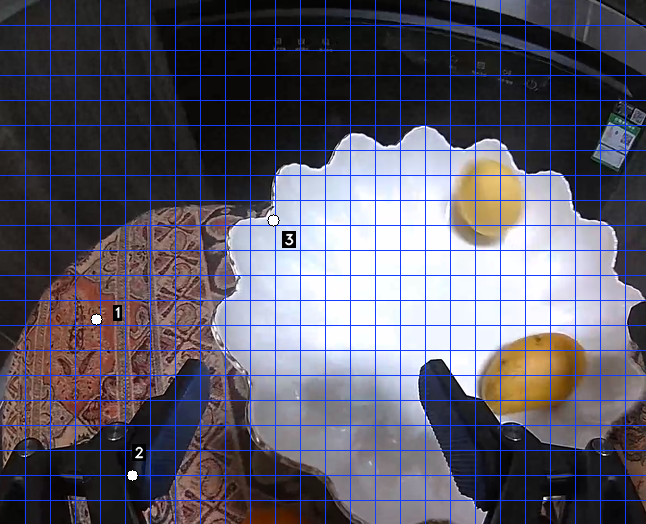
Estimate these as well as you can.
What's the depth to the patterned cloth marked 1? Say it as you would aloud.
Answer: two hundred fifty-one millimetres
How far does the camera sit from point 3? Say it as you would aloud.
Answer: two hundred twenty-eight millimetres
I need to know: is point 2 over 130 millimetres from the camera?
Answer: no
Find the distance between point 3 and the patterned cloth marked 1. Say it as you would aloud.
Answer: one hundred eighty-six millimetres
